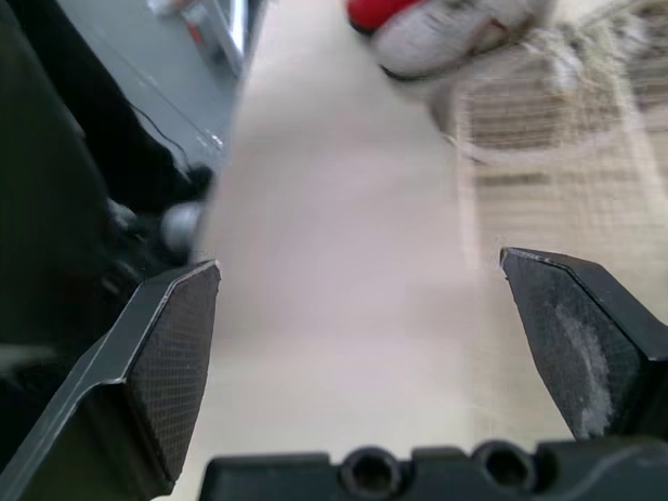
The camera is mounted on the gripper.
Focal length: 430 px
The depth offset of pixel column 643, row 172 relative to pixel column 8, row 197 is five centimetres.
Pixel column 405, row 78 appears at a camera distance of thirty-nine centimetres.
Pixel column 614, row 425 has a depth from the camera of six centimetres.
